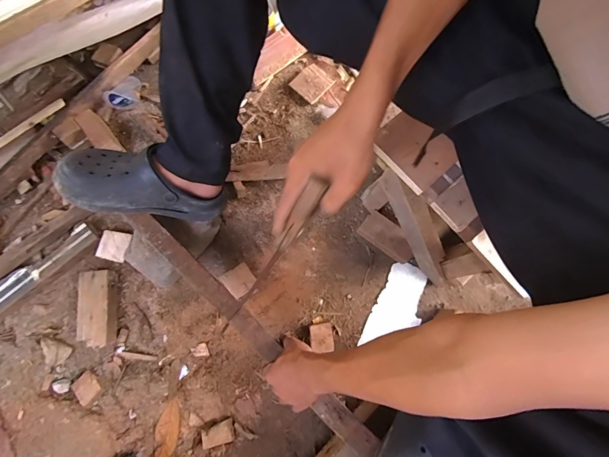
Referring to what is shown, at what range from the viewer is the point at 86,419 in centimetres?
62.7

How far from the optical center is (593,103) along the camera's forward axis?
240 millimetres

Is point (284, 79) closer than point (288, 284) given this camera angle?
No

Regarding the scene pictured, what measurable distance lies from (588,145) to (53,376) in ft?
2.880

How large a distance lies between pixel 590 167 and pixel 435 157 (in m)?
0.254

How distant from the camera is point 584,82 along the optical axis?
9.41 inches

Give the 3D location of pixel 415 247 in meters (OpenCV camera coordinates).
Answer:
(0.217, 0.037, 0.657)

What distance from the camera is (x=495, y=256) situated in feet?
1.517

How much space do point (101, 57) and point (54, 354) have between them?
67.0cm

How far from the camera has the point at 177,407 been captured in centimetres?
64.9

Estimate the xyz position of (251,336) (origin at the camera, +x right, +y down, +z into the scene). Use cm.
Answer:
(-8.7, 17.6, 54.7)

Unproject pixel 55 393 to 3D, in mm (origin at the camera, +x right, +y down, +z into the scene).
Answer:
(-478, 317, 646)

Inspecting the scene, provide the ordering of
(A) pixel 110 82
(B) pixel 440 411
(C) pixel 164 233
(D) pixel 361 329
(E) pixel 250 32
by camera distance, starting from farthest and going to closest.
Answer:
(A) pixel 110 82 → (D) pixel 361 329 → (C) pixel 164 233 → (E) pixel 250 32 → (B) pixel 440 411

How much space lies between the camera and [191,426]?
0.640 m

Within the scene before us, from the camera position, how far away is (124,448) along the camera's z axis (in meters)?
0.625

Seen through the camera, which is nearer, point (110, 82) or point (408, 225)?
point (408, 225)

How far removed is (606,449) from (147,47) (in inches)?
38.38

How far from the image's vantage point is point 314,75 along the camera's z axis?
0.797 metres

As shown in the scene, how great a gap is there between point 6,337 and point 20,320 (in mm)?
46

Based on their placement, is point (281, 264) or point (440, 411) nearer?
point (440, 411)

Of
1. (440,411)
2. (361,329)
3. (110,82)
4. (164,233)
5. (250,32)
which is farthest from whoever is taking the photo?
(110,82)

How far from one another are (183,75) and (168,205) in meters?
0.219

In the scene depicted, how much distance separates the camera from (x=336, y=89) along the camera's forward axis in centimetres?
80.8
